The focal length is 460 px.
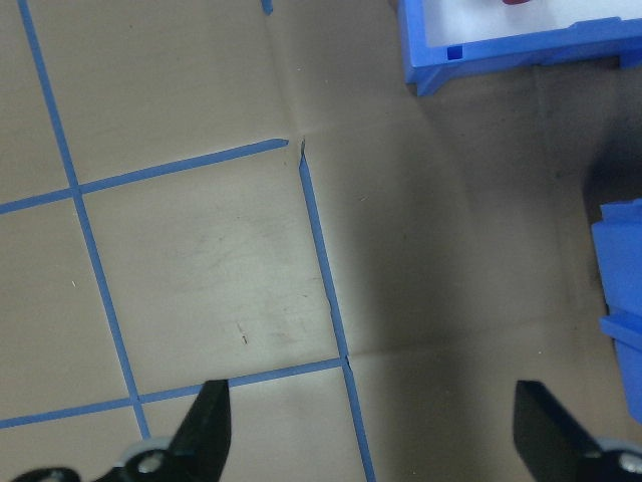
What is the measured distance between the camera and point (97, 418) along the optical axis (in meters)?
0.529

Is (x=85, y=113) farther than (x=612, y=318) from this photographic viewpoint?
Yes

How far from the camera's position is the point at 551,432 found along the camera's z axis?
0.377ft

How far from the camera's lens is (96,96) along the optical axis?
18.71 inches

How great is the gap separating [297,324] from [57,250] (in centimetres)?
27.2

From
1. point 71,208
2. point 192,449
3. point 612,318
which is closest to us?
point 192,449

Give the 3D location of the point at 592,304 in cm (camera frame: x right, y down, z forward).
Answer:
(27.1, 6.4, 47.0)

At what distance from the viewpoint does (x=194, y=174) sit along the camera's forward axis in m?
0.480

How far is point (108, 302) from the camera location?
1.665 feet

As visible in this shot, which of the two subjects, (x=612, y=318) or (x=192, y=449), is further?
(x=612, y=318)

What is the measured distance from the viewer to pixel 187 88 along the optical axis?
18.41 inches

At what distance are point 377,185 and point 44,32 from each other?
0.372 meters

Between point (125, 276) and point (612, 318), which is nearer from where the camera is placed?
point (612, 318)

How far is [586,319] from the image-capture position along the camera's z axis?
47.3 cm

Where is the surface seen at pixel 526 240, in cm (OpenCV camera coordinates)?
(20.2, -0.1, 46.6)

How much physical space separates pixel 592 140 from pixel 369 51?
0.231m

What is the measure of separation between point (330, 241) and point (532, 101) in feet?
0.781

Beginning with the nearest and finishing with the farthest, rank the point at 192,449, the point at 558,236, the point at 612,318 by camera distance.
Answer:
the point at 192,449 → the point at 612,318 → the point at 558,236

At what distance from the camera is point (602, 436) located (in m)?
0.488

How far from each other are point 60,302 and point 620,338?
0.564 m

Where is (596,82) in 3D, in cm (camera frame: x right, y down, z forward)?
(25.8, -15.1, 44.0)

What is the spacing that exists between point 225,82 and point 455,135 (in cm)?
23.5

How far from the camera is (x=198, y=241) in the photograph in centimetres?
49.1
